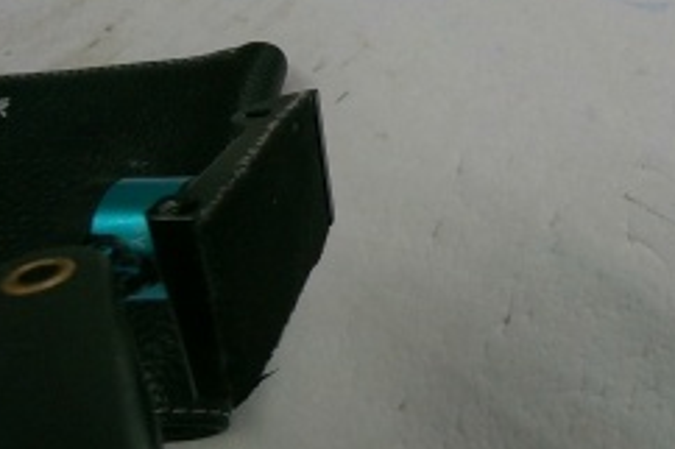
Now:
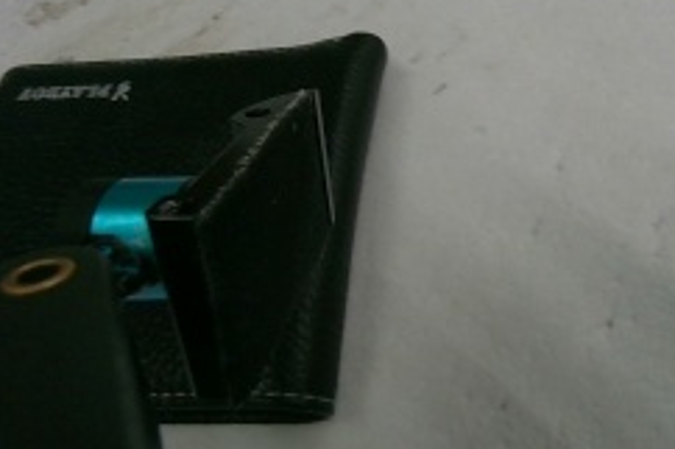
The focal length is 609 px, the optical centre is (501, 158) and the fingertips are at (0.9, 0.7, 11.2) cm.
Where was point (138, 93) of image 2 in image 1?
[17, 109]
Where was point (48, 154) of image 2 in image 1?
out of view
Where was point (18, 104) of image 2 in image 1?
out of view
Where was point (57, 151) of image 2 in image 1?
out of view
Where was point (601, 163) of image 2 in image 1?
[499, 164]
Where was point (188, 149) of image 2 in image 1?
[73, 166]
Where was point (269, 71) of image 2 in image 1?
[163, 83]
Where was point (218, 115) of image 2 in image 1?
[108, 130]
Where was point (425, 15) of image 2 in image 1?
[328, 24]
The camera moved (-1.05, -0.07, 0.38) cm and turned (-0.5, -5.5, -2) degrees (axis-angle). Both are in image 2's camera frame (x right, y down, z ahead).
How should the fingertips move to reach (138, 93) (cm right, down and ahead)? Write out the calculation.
Same point in image 1: (17, 109)
Lens distortion: small
With the camera's turn undone = (17, 109) rotated by (0.5, 5.5, 2) degrees = (107, 92)
Disparity in x = 107 - 138 = -31 px
Pixels from centre = 107 - 501 = -394 px
Depth = (focal length × move right - pixels from centre × move ahead) / disparity = (609 × (-1.05) - (-394) × 0.38) / (-31) = (-639.45 - (-149.72)) / (-31) = -489.73 / (-31) = 15.8 cm
Right of the camera = (x - centre x) × depth / focal length = (138 - 501) × 15.8 / 609 = -9.4 cm
Down from the camera = (y - centre y) × depth / focal length = (93 - 158) × 15.8 / 609 = -1.7 cm
Offset = (right, down, depth) - fingertips = (-9.4, -1.7, 15.8) - (0.9, 0.7, 11.2) = (-10.3, -2.4, 4.6) cm
Between the fingers? no
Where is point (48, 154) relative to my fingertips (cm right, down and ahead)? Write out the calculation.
Same point in image 1: out of view, so can't triangulate
Estimated depth ≈ 15.2 cm
Right of the camera = (x - centre x) × depth / focal length = (48 - 501) × 15.2 / 609 = -11.3 cm
Down from the camera = (y - centre y) × depth / focal length = (154 - 158) × 15.2 / 609 = -0.1 cm
Offset = (right, down, depth) - fingertips = (-11.3, -0.1, 15.2) - (0.9, 0.7, 11.2) = (-12.2, -0.8, 4.0) cm
Between the fingers? no
